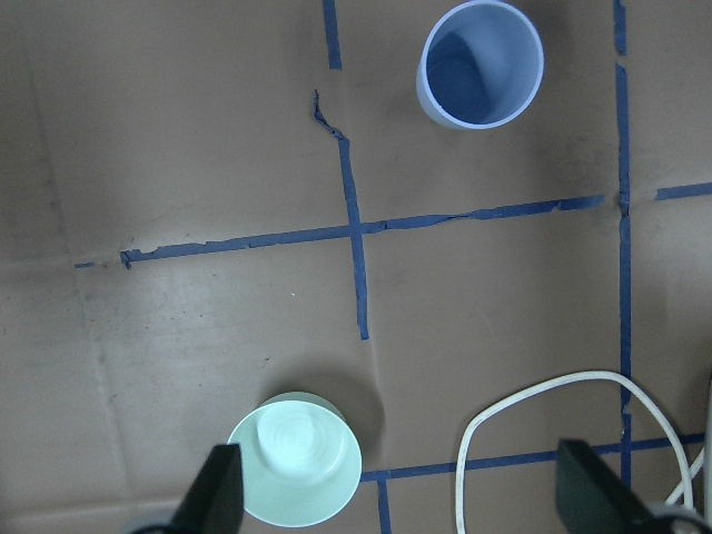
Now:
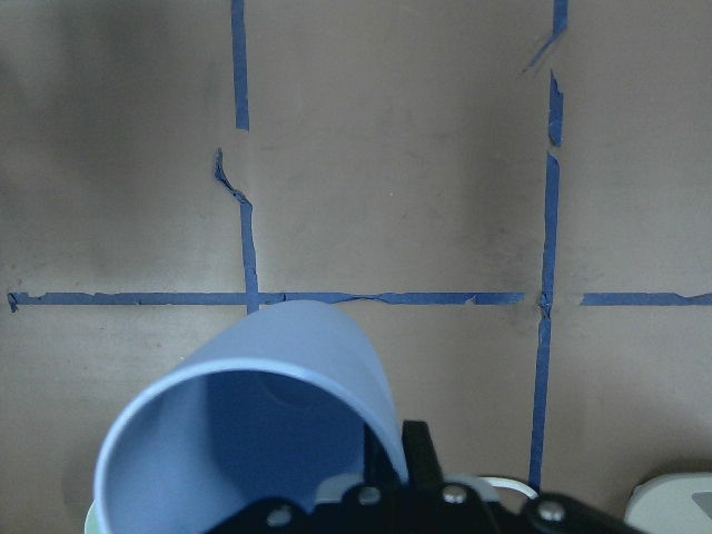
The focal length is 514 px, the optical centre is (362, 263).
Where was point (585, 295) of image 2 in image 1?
[658, 190]
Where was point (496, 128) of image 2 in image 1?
[568, 44]
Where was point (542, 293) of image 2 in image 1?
[620, 193]
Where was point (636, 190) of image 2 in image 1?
[696, 89]
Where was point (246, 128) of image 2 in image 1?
[339, 68]
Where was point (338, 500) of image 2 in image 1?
on the gripper
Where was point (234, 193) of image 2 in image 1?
[332, 130]
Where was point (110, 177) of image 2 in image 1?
[213, 128]
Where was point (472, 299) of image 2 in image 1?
[558, 206]
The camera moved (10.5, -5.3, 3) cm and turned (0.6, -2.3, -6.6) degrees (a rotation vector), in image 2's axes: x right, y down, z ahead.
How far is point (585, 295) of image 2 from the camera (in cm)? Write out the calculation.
In image 1: (658, 190)
Lens distortion: small
Without the rotation = (658, 190) rotated by (-0.6, 2.3, 6.6) degrees = (692, 230)
Parallax in x = 692 - 585 = 107 px
Pixels from centre = 692 - 362 = 330 px
Depth = (focal length * move right - pixels from centre * move ahead) / parallax = (514 * 10.5 - 330 * 3) / 107 = (5397 - 990) / 107 = 4407 / 107 = 41.2 cm
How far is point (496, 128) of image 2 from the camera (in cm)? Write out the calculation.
In image 1: (568, 44)
Lens distortion: small
Without the rotation = (568, 44) rotated by (-0.6, 2.3, 6.6) degrees = (615, 73)
Parallax in x = 615 - 496 = 119 px
Pixels from centre = 615 - 362 = 253 px
Depth = (focal length * move right - pixels from centre * move ahead) / parallax = (514 * 10.5 - 253 * 3) / 119 = (5397 - 759) / 119 = 4638 / 119 = 39.0 cm
